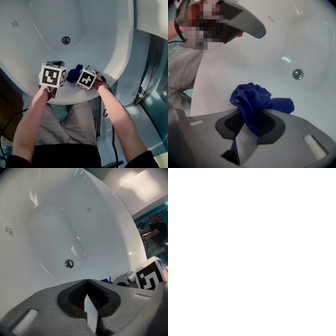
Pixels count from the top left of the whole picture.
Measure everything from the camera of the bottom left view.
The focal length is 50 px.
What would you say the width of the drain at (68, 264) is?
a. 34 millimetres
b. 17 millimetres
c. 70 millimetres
c.
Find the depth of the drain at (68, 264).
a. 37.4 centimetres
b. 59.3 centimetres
a.
